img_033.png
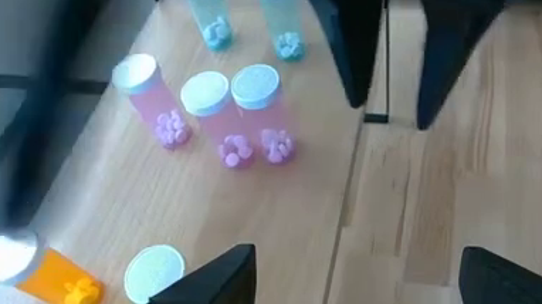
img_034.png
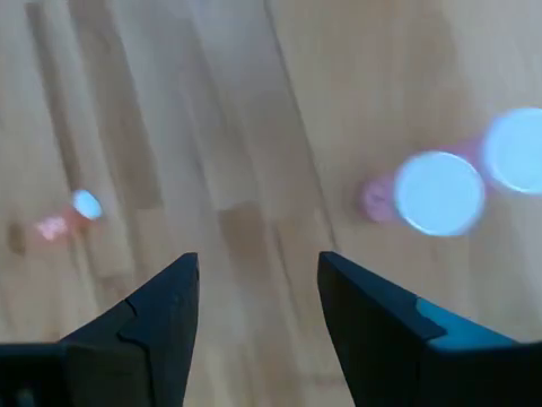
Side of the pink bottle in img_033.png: left.
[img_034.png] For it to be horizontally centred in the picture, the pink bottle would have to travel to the left.
